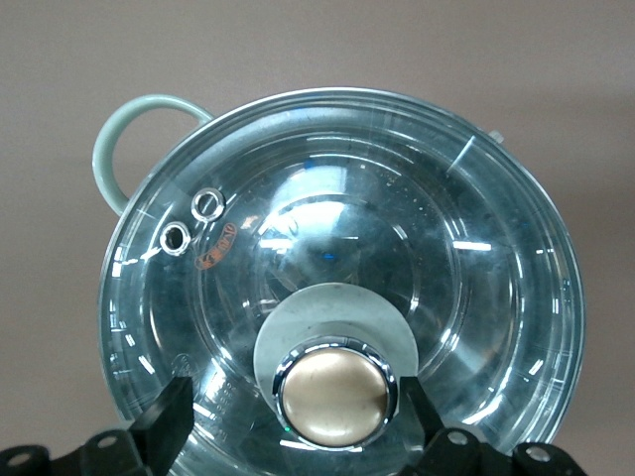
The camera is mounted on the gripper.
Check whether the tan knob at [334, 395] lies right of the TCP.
yes

